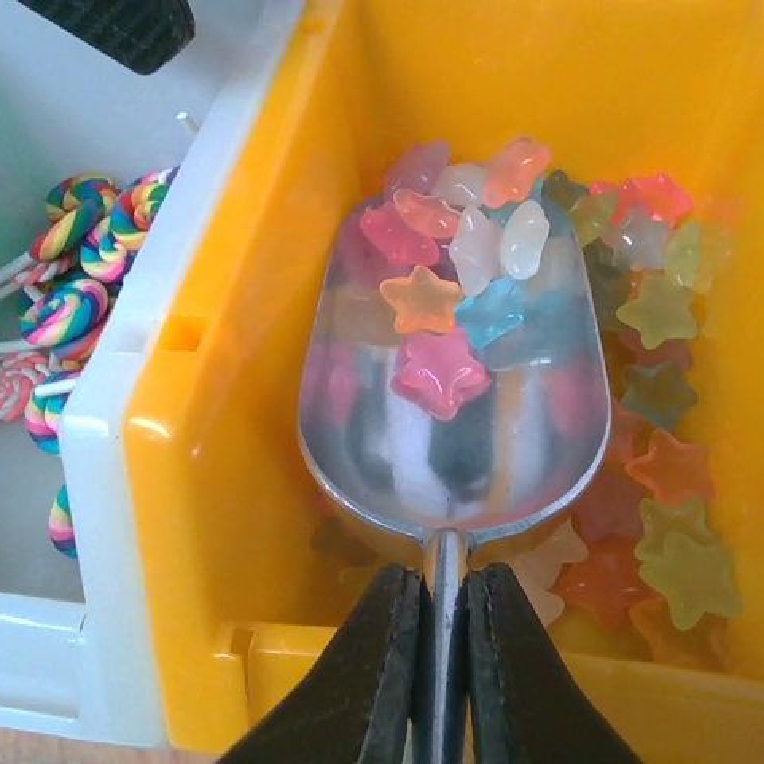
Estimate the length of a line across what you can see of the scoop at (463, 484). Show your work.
Real span ≈ 4.4 cm
Endpoints: (337, 503), (596, 466)
Span in the image = √((596 − 337)² + (503 − 466)²) = 262 px
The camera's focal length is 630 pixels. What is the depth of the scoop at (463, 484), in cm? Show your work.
Depth = focal length × real span ÷ span in the image = 630 × 4.4 ÷ 262 = 10.6 cm
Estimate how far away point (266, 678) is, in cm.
10.2
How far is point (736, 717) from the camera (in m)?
0.097
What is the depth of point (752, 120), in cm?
15.0
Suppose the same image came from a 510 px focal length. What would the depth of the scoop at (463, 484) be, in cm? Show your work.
Depth = focal length × real span ÷ span in the image = 510 × 4.4 ÷ 262 = 8.6 cm
